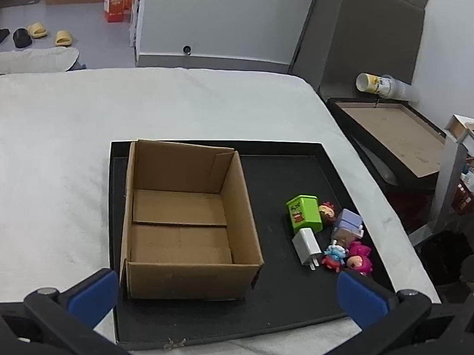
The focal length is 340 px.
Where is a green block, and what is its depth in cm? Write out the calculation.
Location: (304, 212)
Edges: (288, 217), (319, 211)
Size in the image = √((319 - 288)² + (217 - 211)²) = 32 px
Physical size ≈ 5.0 cm
Distance = focal length × physical size / size in the image = 340 × 5.0 / 32 = 53.1 cm
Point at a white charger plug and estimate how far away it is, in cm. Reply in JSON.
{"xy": [307, 247], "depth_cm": 48.0}
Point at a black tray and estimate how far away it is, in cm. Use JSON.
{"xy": [278, 310], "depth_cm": 43.5}
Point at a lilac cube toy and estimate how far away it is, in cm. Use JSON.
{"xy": [347, 225], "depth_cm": 51.7}
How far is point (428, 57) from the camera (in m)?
0.981
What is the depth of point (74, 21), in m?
1.957
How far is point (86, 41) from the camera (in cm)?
177.7
